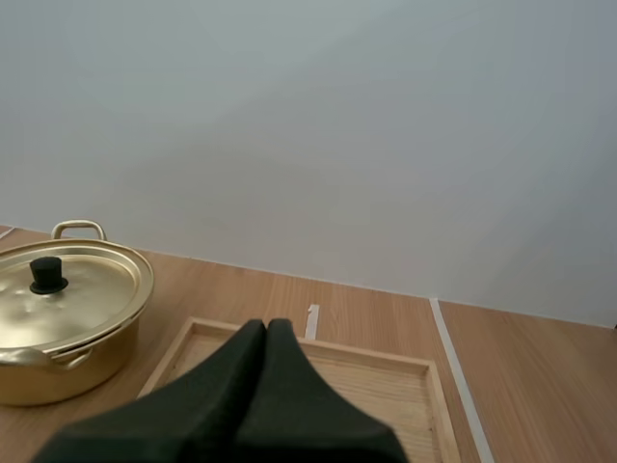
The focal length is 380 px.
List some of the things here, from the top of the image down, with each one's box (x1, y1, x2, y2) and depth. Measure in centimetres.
- gold pot with lid: [0, 220, 154, 405]; 31.4 cm
- wooden tray: [139, 318, 460, 463]; 36.0 cm

